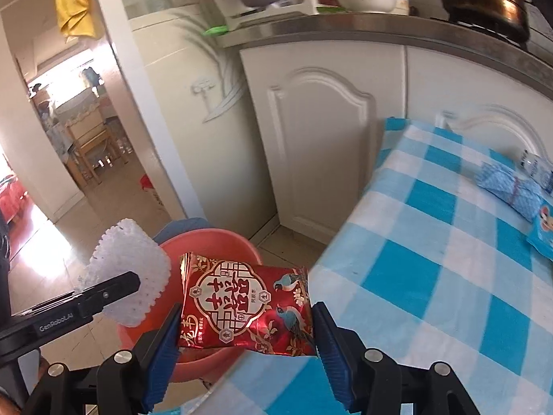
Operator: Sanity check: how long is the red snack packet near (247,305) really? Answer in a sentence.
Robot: The longest measurement of the red snack packet near (247,305) is around 2.4 inches.
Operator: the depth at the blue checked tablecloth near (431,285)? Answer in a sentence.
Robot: The camera depth at the blue checked tablecloth near (431,285) is 6.1 inches.
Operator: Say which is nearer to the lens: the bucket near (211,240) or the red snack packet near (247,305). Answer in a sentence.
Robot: Of the bucket near (211,240) and the red snack packet near (247,305), nearest the camera position is the red snack packet.
